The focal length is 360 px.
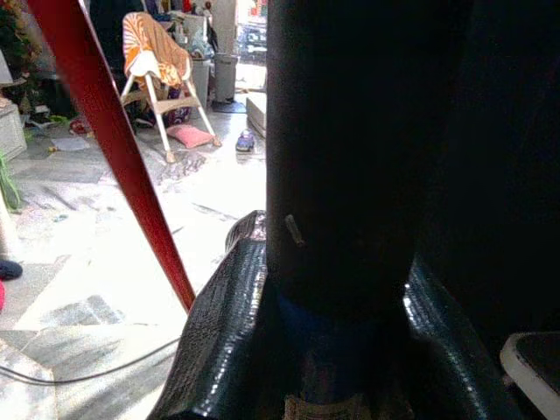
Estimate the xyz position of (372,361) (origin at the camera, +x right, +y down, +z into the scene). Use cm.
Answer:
(1.7, 2.9, 6.7)

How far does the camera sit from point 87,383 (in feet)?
2.90

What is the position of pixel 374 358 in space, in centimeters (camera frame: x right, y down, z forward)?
(1.8, 2.9, 6.7)

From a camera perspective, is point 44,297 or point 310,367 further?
point 44,297

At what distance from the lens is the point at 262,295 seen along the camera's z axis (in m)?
0.06

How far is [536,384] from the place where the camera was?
0.57m

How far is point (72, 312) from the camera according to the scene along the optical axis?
42.10 inches

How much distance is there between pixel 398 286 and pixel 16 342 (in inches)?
47.70

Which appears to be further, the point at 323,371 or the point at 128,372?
the point at 128,372

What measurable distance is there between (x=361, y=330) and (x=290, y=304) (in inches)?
0.52

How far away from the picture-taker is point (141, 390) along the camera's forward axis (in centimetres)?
88.2

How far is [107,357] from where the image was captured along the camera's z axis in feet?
3.12

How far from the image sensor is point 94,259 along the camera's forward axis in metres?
1.30

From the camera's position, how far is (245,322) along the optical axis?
5.7 centimetres

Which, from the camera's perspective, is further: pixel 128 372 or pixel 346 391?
pixel 128 372

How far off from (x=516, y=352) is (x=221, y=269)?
0.77 m

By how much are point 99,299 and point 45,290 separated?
0.589 feet

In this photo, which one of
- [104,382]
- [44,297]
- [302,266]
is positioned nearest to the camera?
[302,266]

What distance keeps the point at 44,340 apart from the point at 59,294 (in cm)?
18.3

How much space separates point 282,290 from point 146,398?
0.98 metres

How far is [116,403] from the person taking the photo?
0.85 metres

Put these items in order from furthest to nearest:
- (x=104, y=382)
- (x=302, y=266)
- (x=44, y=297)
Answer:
(x=44, y=297) > (x=104, y=382) > (x=302, y=266)

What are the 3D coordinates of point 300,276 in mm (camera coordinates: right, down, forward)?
(3, 12, 59)
